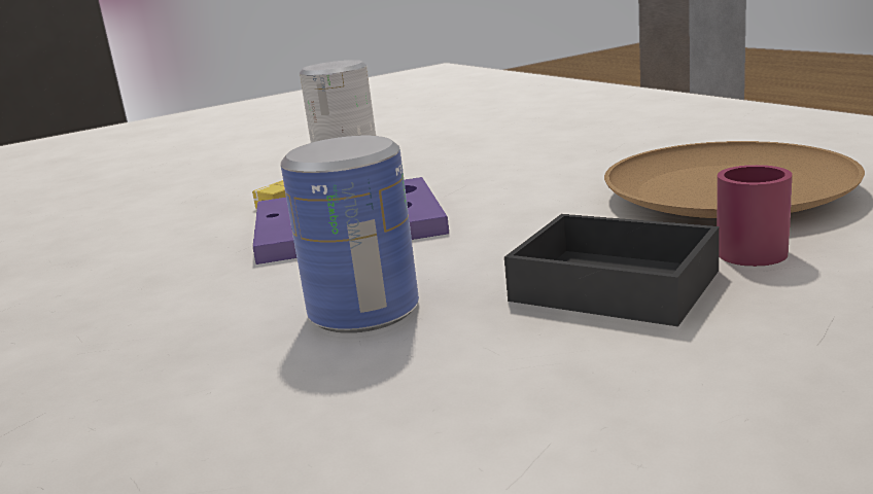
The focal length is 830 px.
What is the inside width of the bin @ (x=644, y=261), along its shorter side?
~8.0 centimetres.
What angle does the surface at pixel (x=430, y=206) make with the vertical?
~90°.
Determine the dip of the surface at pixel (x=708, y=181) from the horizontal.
~0°.
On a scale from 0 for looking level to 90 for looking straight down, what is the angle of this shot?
~20°.
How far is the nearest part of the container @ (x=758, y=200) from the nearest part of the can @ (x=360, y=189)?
~20.7 centimetres.
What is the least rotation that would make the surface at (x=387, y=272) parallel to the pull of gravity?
~0°.
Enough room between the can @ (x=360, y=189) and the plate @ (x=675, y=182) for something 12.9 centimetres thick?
Yes.
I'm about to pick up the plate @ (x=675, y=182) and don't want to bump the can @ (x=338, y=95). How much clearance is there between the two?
~29.3 centimetres.
